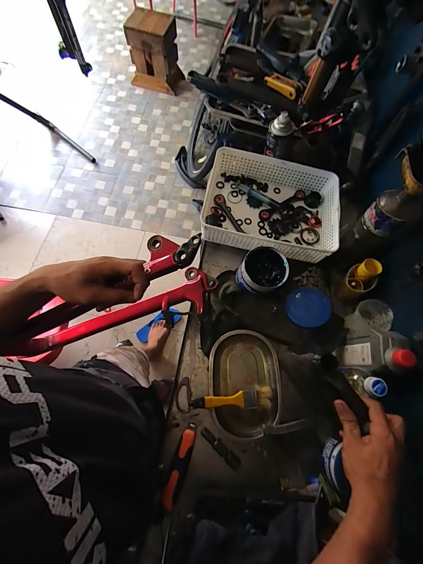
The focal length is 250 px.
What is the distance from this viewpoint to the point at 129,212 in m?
1.702

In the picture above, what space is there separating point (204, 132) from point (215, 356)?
170.5 centimetres

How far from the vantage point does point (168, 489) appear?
466mm

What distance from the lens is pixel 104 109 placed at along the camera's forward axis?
196.9 cm

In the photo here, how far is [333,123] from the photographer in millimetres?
692

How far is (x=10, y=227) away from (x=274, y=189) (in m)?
1.735

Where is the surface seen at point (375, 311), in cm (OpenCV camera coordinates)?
(37.1, 6.6, 56.5)

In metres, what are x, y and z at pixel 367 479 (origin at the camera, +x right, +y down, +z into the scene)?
(0.200, 0.254, 0.322)

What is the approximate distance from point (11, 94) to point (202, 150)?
149.0 cm

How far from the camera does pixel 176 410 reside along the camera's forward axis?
534 mm

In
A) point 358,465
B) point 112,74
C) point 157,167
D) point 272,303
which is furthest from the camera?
point 112,74

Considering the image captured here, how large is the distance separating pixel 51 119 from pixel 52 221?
0.859 metres

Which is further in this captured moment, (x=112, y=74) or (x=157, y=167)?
(x=112, y=74)

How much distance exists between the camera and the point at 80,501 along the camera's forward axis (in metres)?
0.217

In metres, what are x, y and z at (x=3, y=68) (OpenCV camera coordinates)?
(-1.545, -1.581, 1.855)

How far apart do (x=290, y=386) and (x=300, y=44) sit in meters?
1.316

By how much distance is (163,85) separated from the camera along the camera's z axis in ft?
6.742

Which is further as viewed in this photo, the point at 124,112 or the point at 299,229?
the point at 124,112

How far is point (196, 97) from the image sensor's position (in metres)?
2.062

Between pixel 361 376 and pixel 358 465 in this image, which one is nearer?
pixel 358 465

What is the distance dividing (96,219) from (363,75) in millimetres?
1534

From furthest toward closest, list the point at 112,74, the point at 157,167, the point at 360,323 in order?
the point at 112,74 > the point at 157,167 > the point at 360,323

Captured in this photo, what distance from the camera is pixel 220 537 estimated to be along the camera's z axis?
404 mm
